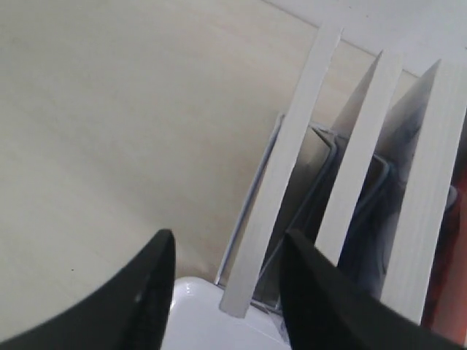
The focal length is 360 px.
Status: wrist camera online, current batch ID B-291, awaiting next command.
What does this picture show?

Two dark gripper fingers reach toward a row of long white strips with dark items between them, on a beige surface.

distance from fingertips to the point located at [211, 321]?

The point located at [211, 321] is 24.3 cm away.

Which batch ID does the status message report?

The batch ID is B-291.

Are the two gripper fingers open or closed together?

Open, with a gap between

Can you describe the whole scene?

A plain beige surface fills the left side, while several long white strips with dark, boxy shapes between them stand in a row on the right. Something red shows at the right edge, and a white object with a rounded corner sits at the bottom. Two blurry black gripper fingers come up from the lower edge.

